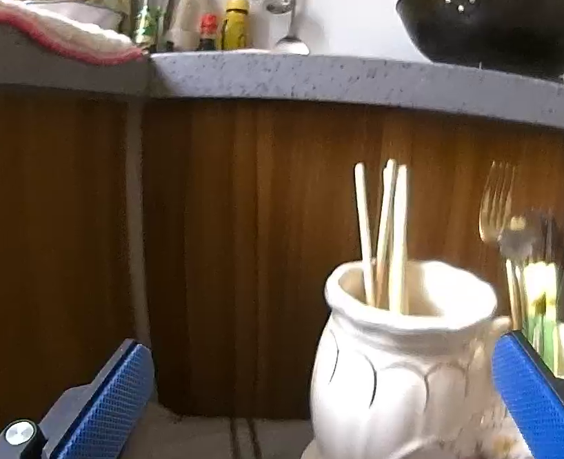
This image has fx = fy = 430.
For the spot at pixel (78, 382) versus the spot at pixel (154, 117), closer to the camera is the spot at pixel (78, 382).
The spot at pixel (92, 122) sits thirty-five centimetres from the camera.
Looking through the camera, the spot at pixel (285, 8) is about eighty-five centimetres away.
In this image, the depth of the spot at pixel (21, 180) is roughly twenty-seven centimetres.
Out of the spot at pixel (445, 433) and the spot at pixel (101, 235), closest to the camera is the spot at pixel (445, 433).
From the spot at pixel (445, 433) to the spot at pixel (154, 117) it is thirty-nine centimetres.
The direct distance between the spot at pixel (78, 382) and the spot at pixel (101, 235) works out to fourteen centimetres.
